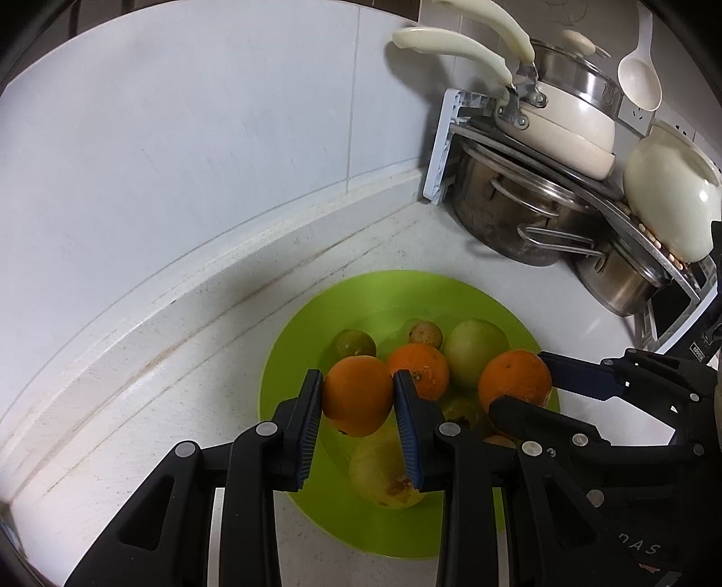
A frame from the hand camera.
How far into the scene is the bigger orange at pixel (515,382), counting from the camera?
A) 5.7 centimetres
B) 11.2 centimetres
B)
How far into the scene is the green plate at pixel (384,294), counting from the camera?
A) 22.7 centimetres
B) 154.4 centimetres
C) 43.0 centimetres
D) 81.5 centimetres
A)
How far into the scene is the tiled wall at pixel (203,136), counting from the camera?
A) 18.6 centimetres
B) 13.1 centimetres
B)
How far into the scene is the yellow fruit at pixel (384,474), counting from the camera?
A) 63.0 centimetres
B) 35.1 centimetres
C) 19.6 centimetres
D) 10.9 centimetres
D)
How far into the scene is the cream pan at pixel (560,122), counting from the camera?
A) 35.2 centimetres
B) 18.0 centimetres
B)
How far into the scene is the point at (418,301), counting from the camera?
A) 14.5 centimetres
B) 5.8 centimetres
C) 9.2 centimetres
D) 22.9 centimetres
D)
